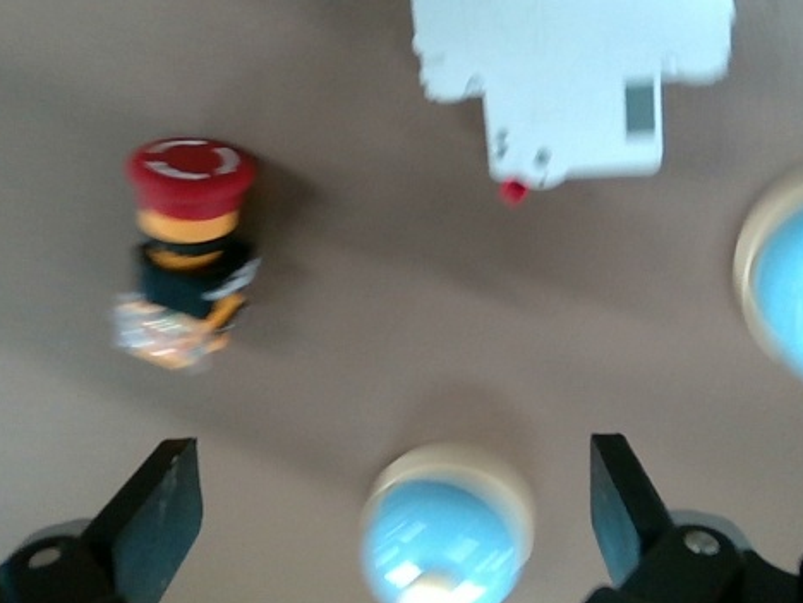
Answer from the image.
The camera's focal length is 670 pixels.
[INFO] jaw alignment to the red emergency button seen at <191, 246>: 2.8 inches left, 1.6 inches up.
[INFO] left or right from the jaws to the white breaker seen at <572, 31>: Right.
[INFO] offset from gripper axis to the blue domed bell seen at <448, 529>: 0.6 inches right, 2.5 inches down.
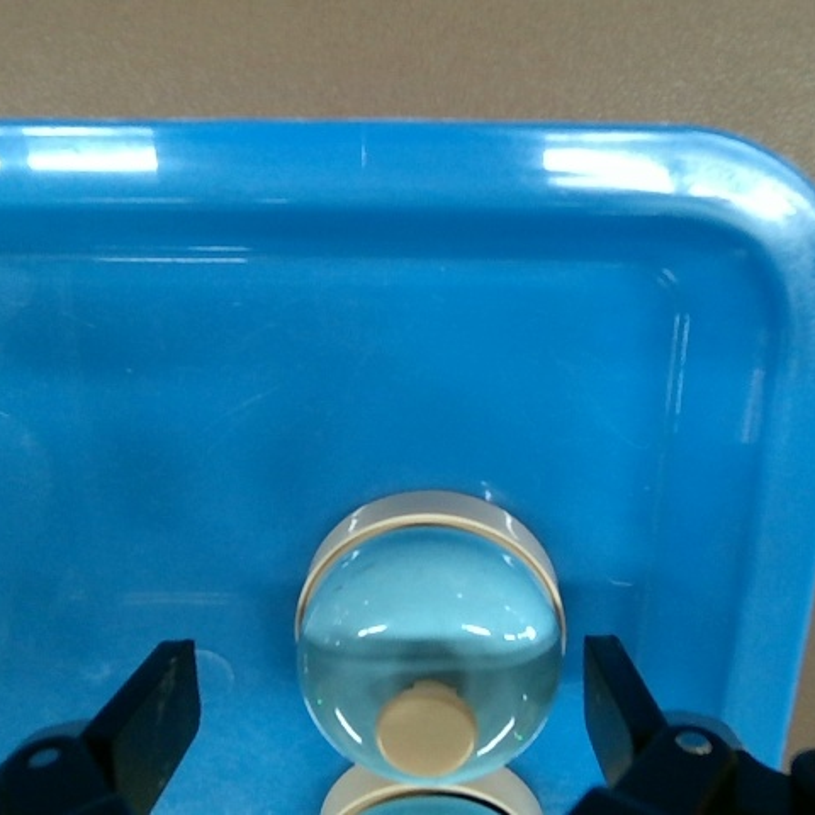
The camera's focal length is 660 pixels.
[INFO] jaw alignment to the blue bell: 0.4 inches right, 0.7 inches up.
[INFO] left or right from the jaws to the tray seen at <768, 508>: Right.
